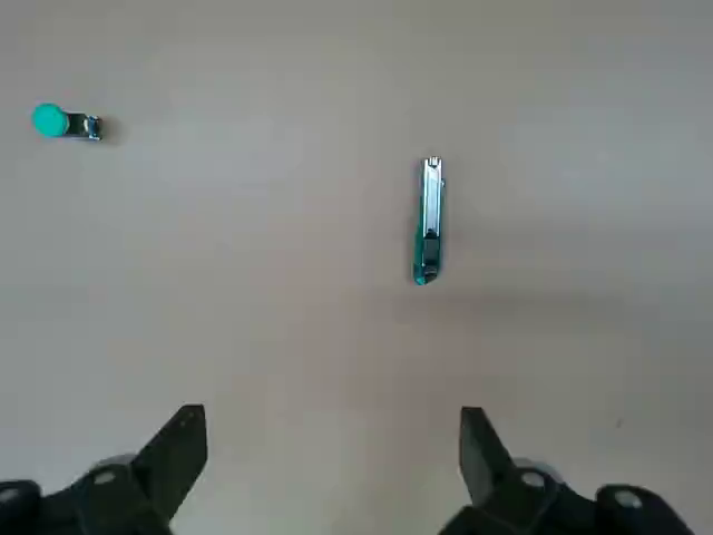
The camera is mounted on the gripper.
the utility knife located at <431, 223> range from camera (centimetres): 58.0
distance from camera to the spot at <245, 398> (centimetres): 64.0
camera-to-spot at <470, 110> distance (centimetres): 56.2
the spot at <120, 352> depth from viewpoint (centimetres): 62.7
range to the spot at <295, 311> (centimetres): 61.5
